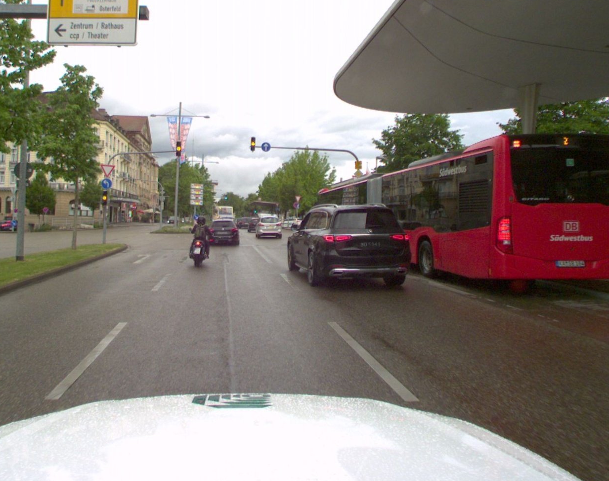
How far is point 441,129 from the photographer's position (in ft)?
145

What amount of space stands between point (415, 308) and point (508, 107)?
23349 millimetres

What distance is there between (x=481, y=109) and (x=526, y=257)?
20.0 metres

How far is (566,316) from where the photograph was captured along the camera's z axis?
7918 millimetres

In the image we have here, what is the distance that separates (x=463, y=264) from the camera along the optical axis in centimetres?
1086

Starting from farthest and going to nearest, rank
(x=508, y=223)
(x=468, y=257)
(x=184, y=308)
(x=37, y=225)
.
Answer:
(x=37, y=225)
(x=468, y=257)
(x=508, y=223)
(x=184, y=308)

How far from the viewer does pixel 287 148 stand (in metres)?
29.9

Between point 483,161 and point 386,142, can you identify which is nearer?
point 483,161

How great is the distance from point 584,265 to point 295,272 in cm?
633

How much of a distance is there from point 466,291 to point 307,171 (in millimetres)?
65498

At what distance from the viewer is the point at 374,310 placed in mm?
8114

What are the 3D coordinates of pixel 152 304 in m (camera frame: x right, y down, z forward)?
(-2.72, 1.11, 8.19)

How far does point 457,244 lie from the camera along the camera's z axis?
11.1 m

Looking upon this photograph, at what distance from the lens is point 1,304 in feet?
25.6

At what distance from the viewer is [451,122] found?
4744 centimetres

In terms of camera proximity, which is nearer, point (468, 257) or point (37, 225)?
point (468, 257)

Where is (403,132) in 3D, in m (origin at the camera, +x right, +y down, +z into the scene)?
(8.36, -9.56, 44.27)

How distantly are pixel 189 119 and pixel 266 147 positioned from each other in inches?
882

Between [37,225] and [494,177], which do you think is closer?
[494,177]

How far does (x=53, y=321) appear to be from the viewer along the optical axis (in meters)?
6.61

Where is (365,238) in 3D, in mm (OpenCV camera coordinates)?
(1111, -65, 9812)

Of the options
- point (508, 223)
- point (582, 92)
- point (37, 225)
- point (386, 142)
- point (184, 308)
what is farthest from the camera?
point (37, 225)

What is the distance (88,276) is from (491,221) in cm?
933
